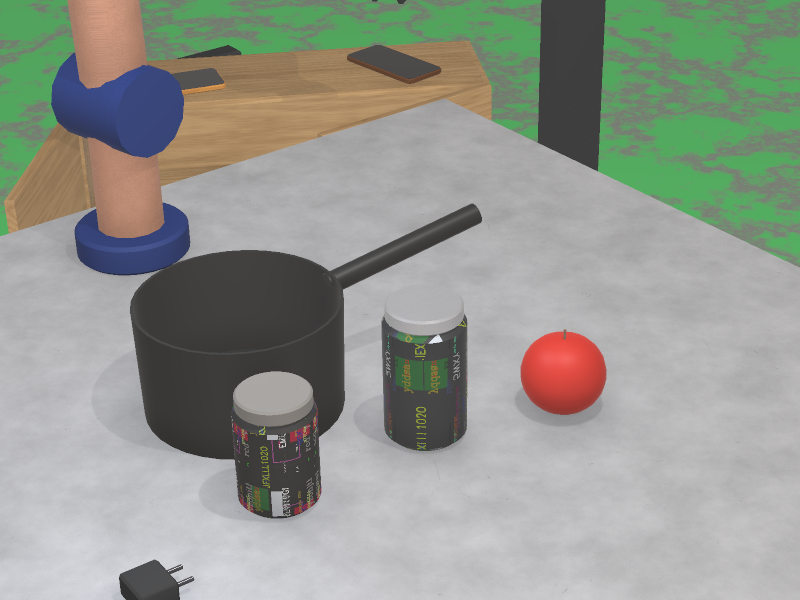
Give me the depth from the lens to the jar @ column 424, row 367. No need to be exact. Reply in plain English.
I'd estimate 1.4 metres.
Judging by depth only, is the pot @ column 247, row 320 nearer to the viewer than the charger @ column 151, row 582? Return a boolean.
False
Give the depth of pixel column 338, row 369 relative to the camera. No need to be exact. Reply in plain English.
Looks like 1.5 metres.
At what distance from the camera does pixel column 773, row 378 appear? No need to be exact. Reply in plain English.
Depth: 1.6 metres.
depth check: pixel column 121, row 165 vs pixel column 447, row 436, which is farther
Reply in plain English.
Pixel column 121, row 165 is the farther one.
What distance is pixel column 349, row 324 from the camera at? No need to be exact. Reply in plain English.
About 1.7 metres.
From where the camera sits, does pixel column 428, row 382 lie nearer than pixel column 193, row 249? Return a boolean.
True
